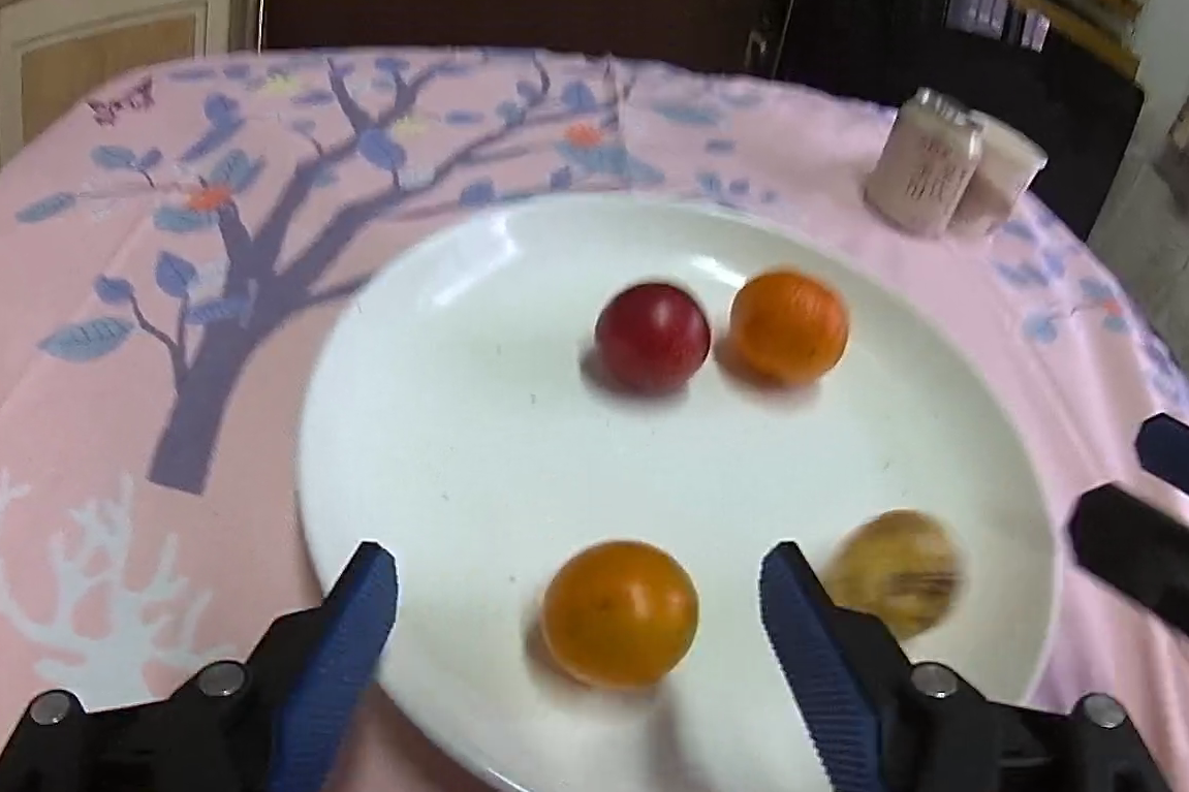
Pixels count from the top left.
If you rotated this photo by 180 degrees, would the smooth yellow-orange citrus be the higher of the two, compared with the glossy dark-red plum? Yes.
If they were matching objects, which would take up more pixels in this wrist-camera shot, the smooth yellow-orange citrus or the bright orange tangerine at x=790, y=324? The smooth yellow-orange citrus.
